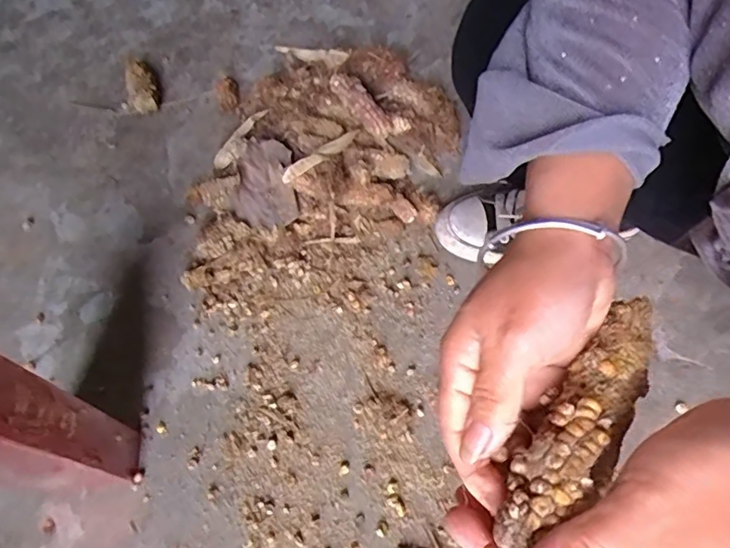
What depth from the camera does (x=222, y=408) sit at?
52.1 cm

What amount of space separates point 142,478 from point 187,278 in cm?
20.9

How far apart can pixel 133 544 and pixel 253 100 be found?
541mm

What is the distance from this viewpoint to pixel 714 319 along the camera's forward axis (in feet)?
1.818

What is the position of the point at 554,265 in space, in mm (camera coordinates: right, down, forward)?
(76, -3, 210)

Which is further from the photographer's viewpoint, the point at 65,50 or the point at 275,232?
the point at 65,50

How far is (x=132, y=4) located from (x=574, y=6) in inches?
34.46

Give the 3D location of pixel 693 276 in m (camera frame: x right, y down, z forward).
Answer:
(0.361, 0.003, 0.572)

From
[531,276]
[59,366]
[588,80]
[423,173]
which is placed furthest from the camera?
[423,173]

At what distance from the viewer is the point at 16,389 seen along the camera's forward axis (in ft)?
1.117

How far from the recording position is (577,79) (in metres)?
0.232

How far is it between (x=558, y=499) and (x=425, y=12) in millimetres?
848

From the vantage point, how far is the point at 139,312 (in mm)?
588

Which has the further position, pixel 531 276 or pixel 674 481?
pixel 531 276

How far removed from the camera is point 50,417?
0.369 m

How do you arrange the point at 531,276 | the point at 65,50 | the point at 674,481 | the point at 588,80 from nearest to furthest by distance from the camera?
the point at 674,481 < the point at 531,276 < the point at 588,80 < the point at 65,50

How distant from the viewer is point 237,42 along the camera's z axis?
0.820 m

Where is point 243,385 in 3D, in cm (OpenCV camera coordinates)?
(-12.5, 11.4, 53.4)

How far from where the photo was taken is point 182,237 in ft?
2.055

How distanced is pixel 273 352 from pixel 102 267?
0.786ft

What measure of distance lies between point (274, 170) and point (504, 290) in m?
0.439

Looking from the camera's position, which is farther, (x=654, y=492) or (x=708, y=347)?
(x=708, y=347)

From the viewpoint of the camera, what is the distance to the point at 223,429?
512 mm
